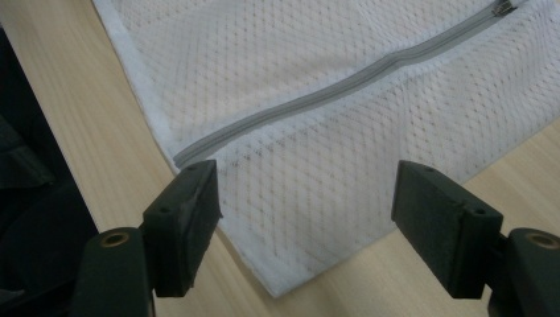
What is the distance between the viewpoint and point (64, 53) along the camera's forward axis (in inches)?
7.39

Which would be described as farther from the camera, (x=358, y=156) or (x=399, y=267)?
(x=358, y=156)

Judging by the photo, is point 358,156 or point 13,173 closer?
point 358,156

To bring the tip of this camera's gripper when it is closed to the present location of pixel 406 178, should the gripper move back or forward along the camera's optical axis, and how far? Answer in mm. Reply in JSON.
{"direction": "back", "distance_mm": 21}

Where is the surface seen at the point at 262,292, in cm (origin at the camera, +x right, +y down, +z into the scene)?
(-0.8, 6.3, 13.3)

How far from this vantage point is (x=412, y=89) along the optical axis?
7.07 inches

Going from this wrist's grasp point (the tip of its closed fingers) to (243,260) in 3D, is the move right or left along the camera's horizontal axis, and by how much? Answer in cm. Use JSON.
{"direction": "left", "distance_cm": 2.6}

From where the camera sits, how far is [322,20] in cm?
20.2

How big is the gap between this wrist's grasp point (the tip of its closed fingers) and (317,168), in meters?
0.045

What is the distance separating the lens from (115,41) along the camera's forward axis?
191 millimetres

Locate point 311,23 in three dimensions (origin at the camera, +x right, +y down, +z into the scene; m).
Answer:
(0.022, -0.095, 0.200)

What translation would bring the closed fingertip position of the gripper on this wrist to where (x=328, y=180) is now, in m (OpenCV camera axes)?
(0.017, 0.005, 0.042)

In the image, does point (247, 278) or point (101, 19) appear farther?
point (101, 19)

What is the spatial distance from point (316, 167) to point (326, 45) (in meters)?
0.089

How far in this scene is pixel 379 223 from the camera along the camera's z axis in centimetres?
14.7

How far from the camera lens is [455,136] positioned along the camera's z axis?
16.8 cm

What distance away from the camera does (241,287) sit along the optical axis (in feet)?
0.440

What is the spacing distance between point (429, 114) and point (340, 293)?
11.6 cm

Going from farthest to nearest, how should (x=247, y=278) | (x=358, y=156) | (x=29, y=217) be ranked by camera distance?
(x=29, y=217) → (x=358, y=156) → (x=247, y=278)

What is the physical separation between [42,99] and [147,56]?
0.067 m

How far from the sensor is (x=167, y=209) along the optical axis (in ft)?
0.221

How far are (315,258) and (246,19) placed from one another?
164 millimetres

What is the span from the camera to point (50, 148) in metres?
0.225

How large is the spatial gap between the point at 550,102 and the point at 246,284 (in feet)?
0.698

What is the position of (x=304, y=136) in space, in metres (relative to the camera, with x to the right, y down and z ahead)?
(0.014, -0.012, 0.164)

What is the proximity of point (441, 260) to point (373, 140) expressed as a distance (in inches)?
3.88

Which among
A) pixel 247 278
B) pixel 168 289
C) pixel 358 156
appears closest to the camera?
pixel 168 289
